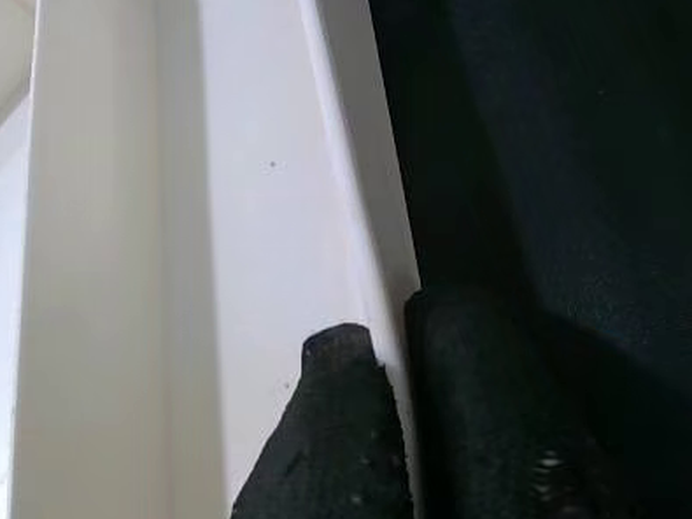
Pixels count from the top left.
How far is pixel 253,298 from where the picture was taken? Use mm. Number only.
Answer:
146
Estimate how far from the lens pixel 575,60 is. Use mm. Number only.
Answer:
127
Please estimate how far pixel 41,386 lies from pixel 253,298. Use mm. Number only.
Answer:
43
